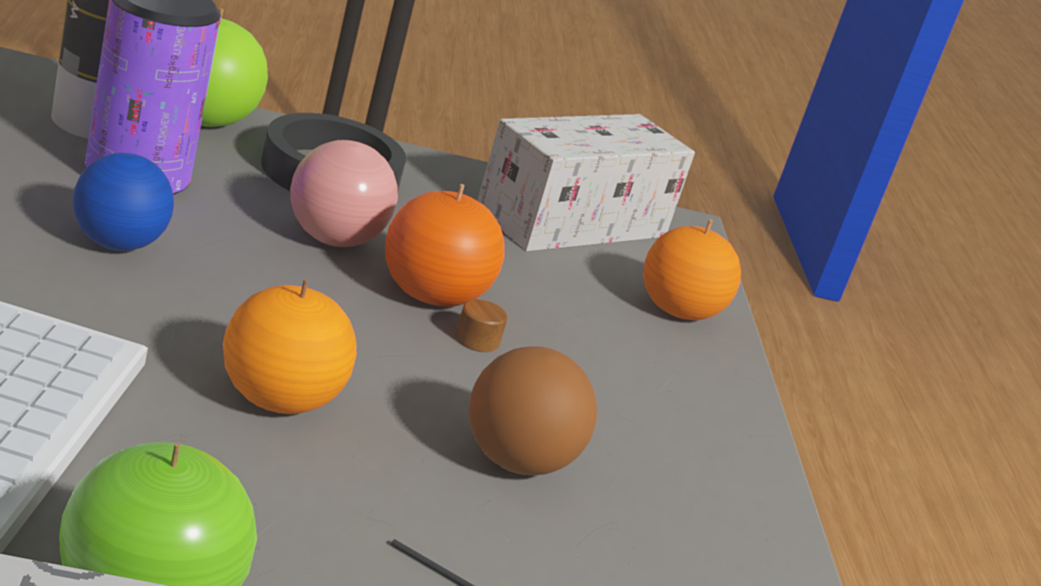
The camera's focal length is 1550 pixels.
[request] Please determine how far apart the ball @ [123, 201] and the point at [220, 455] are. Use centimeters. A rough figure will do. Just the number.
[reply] 19
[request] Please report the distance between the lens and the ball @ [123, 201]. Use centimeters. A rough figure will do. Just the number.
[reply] 87
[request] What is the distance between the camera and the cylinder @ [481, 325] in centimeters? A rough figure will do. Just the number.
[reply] 90
